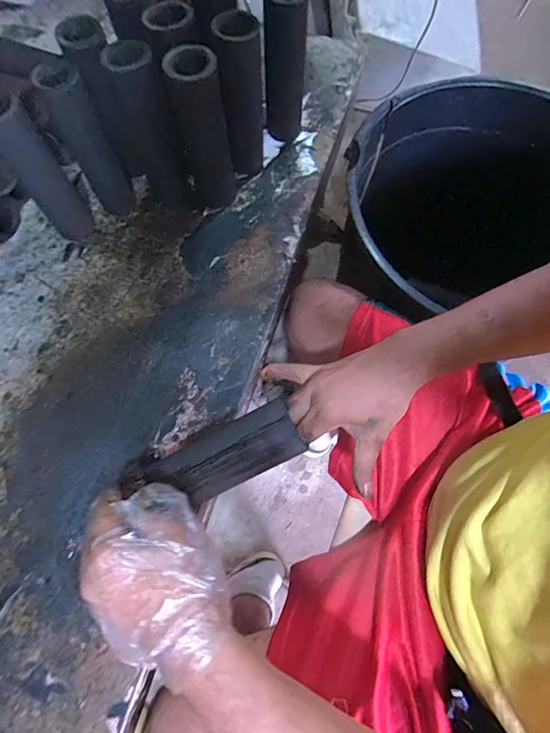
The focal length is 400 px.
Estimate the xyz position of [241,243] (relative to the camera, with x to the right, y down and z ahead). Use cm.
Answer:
(-4.6, -16.6, 54.5)

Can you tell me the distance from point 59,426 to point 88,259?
22.8 cm

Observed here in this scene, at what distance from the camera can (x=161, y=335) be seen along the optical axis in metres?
0.497

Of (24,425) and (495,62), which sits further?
(495,62)

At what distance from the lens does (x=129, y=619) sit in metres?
0.277

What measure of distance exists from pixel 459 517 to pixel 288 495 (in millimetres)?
617

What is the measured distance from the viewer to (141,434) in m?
0.451

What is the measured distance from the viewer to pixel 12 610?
1.262 feet

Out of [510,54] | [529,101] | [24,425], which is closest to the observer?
[24,425]

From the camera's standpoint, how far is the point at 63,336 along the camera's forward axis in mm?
495

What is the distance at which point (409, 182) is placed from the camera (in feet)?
2.625

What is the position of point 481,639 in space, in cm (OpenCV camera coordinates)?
(16.8, 22.2, 32.2)

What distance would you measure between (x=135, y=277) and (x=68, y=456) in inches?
9.28

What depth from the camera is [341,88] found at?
0.649m

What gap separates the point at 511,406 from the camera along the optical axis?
1.482 ft

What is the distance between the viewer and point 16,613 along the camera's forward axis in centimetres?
38.4

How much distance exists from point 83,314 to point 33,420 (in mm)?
141

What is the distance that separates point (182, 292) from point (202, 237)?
0.298ft

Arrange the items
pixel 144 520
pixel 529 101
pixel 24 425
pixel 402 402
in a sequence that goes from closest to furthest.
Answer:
pixel 144 520 → pixel 402 402 → pixel 24 425 → pixel 529 101

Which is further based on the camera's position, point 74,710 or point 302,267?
point 302,267

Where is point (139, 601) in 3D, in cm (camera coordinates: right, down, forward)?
(-9.4, 16.3, 27.6)

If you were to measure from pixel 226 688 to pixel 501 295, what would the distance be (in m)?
0.372

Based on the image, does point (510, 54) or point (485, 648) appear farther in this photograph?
point (510, 54)
